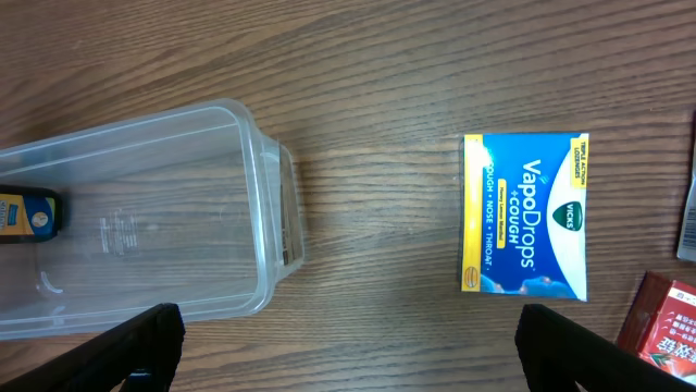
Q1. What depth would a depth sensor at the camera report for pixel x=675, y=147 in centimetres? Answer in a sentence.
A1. Pixel x=675, y=147 appears at a camera distance of 24.9 centimetres.

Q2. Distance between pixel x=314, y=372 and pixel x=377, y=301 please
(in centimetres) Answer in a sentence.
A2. The Euclidean distance from pixel x=314, y=372 to pixel x=377, y=301 measures 8.4 centimetres.

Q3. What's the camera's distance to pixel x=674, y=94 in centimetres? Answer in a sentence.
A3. The image puts pixel x=674, y=94 at a depth of 25.0 centimetres.

